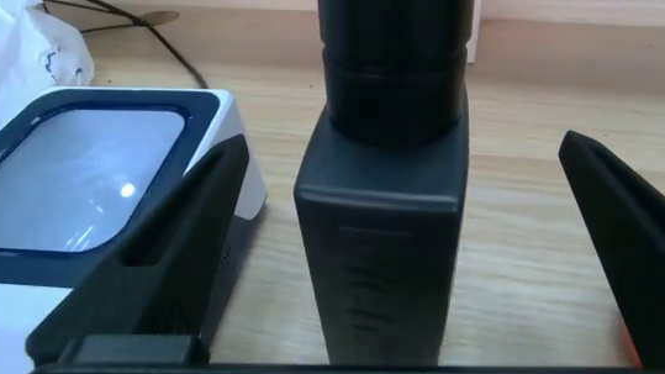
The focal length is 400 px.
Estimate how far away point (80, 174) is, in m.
0.147
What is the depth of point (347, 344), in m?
0.113
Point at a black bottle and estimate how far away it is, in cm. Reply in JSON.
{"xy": [380, 189], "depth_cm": 7.7}
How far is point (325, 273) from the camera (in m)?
0.092
